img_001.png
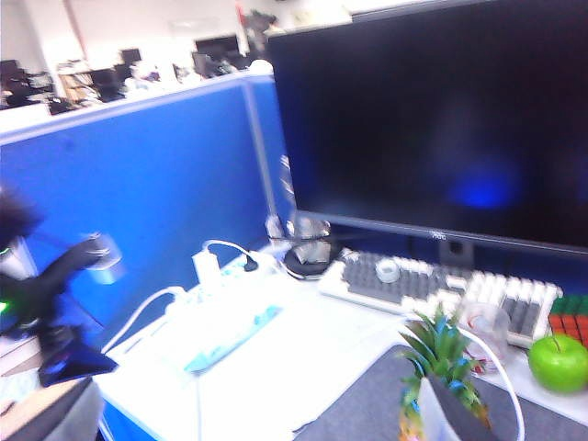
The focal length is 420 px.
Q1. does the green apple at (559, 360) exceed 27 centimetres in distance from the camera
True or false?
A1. True.

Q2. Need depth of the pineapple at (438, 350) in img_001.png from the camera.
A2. Approximately 44.8 centimetres.

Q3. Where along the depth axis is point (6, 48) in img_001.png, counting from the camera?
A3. Approximately 503.5 centimetres.

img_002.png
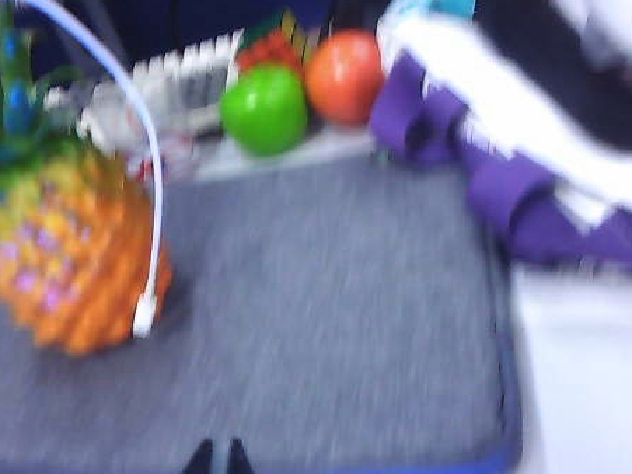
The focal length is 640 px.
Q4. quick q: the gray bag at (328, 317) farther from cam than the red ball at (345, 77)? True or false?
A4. False.

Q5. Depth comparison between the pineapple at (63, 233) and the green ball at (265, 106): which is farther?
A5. The green ball.

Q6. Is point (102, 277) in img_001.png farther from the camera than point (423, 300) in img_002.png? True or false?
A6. True.

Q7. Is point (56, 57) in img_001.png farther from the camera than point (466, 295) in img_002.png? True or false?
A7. True.

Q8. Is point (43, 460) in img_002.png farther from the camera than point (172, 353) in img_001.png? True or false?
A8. False.

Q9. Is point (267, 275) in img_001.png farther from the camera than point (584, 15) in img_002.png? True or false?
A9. True.

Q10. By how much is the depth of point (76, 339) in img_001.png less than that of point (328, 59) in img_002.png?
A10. 14.0 centimetres.

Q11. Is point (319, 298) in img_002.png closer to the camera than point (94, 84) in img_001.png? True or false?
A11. True.

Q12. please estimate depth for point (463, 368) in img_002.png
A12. Approximately 28.9 centimetres.

